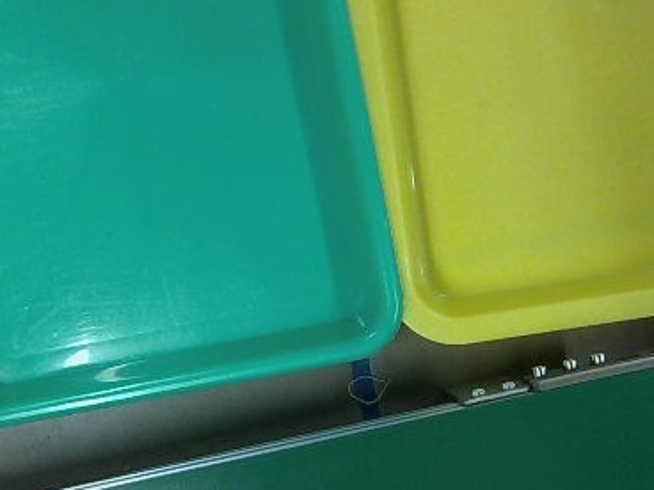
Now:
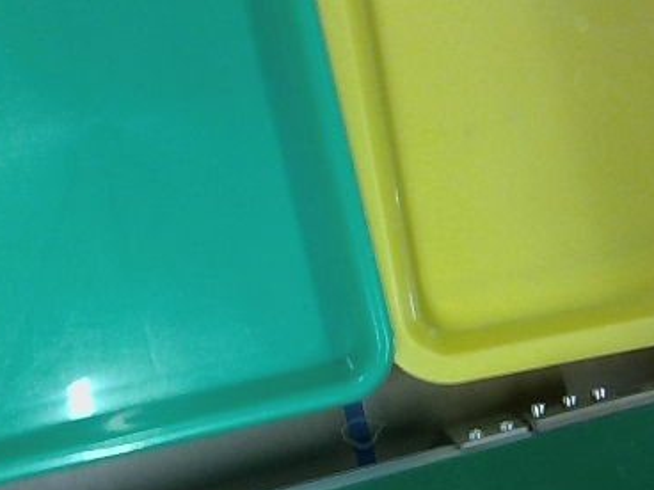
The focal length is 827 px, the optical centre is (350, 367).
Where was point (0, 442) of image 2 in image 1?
[18, 385]
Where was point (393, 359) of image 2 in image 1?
[402, 319]
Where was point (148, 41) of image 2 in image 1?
[176, 1]
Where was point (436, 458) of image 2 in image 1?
[439, 413]
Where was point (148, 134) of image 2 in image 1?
[172, 91]
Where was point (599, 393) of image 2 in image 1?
[599, 358]
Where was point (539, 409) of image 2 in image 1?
[540, 371]
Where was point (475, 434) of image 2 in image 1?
[478, 392]
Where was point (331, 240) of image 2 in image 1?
[346, 202]
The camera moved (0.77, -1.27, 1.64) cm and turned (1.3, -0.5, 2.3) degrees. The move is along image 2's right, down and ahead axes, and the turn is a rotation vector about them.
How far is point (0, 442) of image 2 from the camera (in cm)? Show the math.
Same point in image 1: (18, 385)
Lens distortion: small
Corrected for the turn = (18, 385) rotated by (-1.3, 0.5, -2.3) degrees = (27, 417)
Parallax in x = 27 - 0 = 27 px
Pixels from centre = 27 - 350 = -323 px
Depth = (focal length · move right - pixels from centre · move ahead) / parallax = (827 · 0.77 - (-323) · 1.64) / 27 = (636.79 - (-529.72)) / 27 = 1166.51 / 27 = 43.2 cm
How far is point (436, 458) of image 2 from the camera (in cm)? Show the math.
Same point in image 1: (439, 413)
Lens distortion: small
Corrected for the turn = (439, 413) rotated by (-1.3, 0.5, -2.3) degrees = (449, 428)
Parallax in y = 428 - 458 = -30 px
Pixels from centre = 428 - 367 = 61 px
Depth = (focal length · move down - pixels from centre · move ahead) / parallax = (827 · (-1.27) - 61 · 1.64) / (-30) = (-1050.29 - 100.04) / (-30) = -1150.33 / (-30) = 38.3 cm
